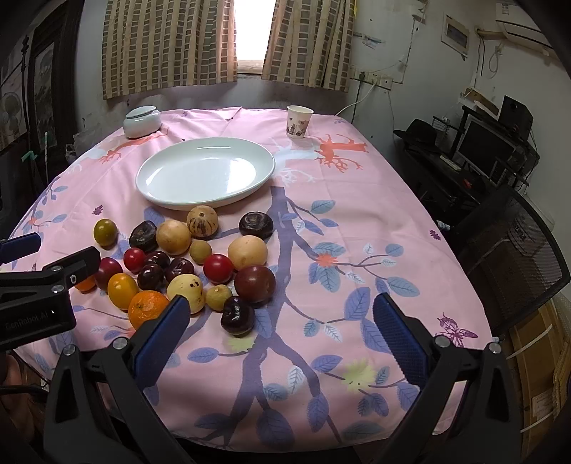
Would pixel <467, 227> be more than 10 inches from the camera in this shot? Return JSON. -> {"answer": true}
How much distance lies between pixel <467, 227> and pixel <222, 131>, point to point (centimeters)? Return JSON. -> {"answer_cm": 88.7}
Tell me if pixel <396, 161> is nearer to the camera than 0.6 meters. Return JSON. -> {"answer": false}
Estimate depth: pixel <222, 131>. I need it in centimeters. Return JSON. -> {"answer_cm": 57.1}
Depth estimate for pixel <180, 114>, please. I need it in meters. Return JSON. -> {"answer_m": 0.704}
